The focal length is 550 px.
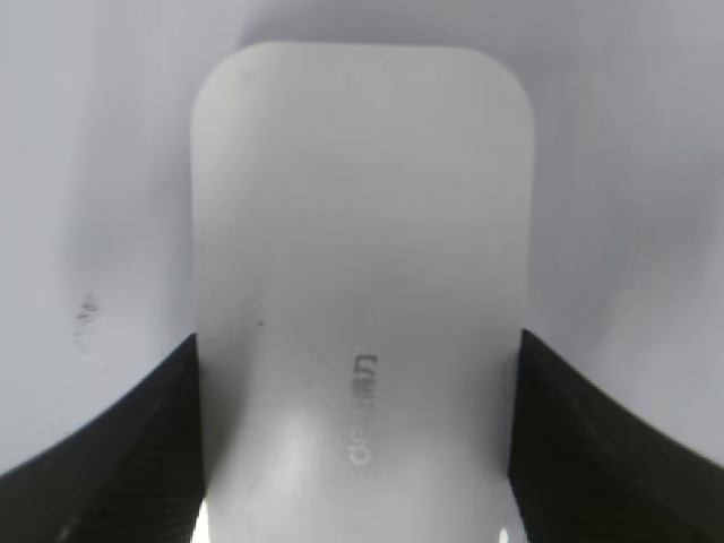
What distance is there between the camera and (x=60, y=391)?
137 millimetres

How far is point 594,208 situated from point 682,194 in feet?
0.071

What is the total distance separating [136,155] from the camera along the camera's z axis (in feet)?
0.413

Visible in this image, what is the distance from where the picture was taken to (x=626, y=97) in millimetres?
129

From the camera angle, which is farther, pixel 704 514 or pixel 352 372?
pixel 352 372

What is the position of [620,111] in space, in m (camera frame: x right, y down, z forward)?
(0.059, -0.032, 0.130)

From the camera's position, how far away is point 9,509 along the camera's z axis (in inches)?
2.44

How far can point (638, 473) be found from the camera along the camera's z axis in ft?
0.229

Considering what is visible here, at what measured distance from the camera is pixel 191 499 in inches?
3.83

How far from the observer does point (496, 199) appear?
0.104 m

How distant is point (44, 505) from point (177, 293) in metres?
0.073

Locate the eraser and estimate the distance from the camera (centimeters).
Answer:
[362, 226], 10.4 centimeters

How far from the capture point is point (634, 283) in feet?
0.456

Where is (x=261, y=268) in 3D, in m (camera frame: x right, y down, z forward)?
(-0.019, 0.003, 0.104)

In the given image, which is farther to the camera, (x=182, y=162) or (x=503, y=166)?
(x=182, y=162)

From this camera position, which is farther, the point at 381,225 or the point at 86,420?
the point at 86,420

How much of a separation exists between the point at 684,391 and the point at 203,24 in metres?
0.148

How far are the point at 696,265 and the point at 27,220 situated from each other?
6.29 inches
